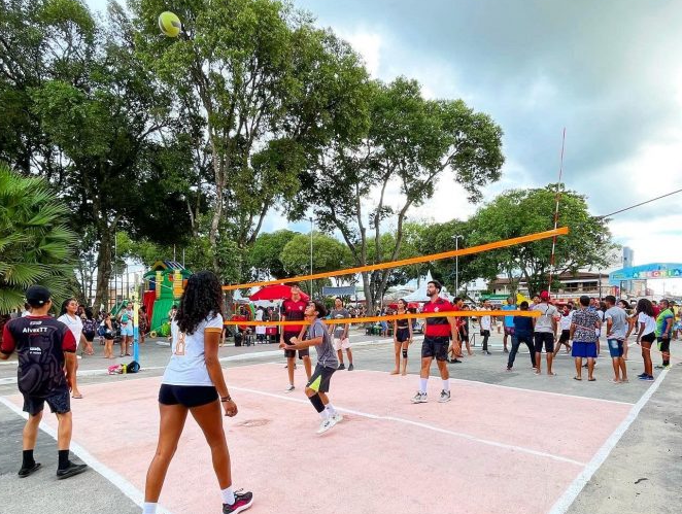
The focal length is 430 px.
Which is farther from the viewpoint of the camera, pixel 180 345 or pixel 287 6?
pixel 287 6

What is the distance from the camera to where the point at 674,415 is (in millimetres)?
6293

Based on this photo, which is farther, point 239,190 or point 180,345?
point 239,190

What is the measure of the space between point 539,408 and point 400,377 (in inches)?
141

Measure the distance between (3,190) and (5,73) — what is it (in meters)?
9.09

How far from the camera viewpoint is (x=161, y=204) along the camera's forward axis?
877 inches

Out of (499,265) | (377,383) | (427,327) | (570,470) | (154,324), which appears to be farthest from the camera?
(499,265)

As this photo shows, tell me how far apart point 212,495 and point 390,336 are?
2091 cm

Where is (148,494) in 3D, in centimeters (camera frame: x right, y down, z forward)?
(-134, 167, 309)

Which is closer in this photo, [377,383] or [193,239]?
[377,383]

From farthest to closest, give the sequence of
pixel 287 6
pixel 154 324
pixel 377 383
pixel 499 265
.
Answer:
pixel 499 265, pixel 154 324, pixel 287 6, pixel 377 383

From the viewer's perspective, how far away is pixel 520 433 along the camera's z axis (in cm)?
539

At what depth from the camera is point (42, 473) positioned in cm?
449

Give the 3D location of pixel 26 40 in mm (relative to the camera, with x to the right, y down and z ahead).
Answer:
(-12752, -8782, 18020)

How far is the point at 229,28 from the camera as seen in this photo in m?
16.5

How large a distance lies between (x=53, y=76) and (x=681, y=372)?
2460cm

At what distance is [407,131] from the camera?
23358 mm

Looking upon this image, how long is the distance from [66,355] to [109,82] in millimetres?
17438

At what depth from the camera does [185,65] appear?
16.6m

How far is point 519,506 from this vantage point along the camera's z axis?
3479mm

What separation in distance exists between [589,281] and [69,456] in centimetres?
8040

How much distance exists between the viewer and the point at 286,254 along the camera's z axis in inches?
2124

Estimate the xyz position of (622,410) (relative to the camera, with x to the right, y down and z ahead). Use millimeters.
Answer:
(4367, 2377, 6571)
